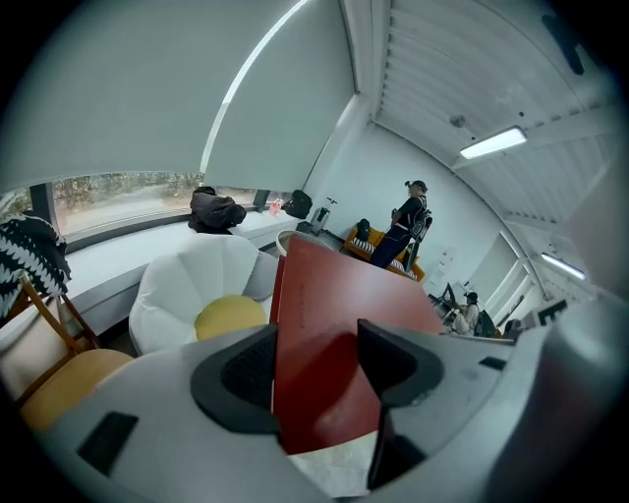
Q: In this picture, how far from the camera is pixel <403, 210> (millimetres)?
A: 1689 millimetres.
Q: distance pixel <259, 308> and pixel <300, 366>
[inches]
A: 33.8 inches.
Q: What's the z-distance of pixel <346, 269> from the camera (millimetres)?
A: 132 millimetres.
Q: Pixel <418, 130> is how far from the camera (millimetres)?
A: 2061 millimetres.
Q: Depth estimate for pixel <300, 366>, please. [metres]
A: 0.071 metres.
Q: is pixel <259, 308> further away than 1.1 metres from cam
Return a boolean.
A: False
